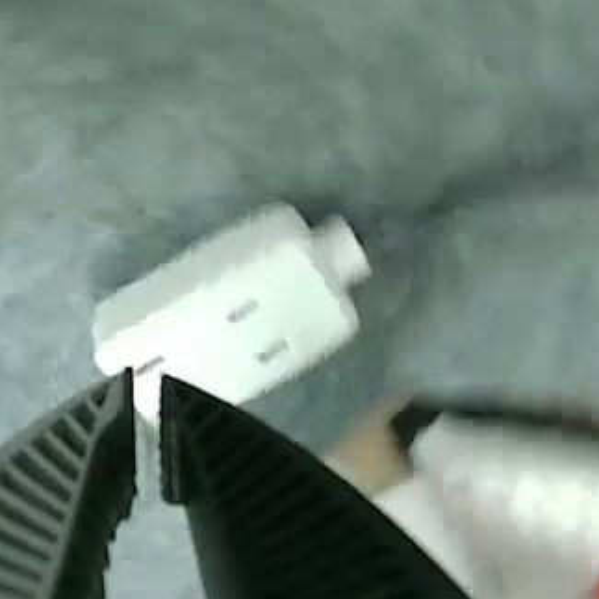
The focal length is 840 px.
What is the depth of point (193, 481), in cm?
10.9
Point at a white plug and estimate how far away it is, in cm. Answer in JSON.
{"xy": [245, 310], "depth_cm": 16.4}
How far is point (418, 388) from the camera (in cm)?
19.9
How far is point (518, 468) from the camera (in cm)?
20.1
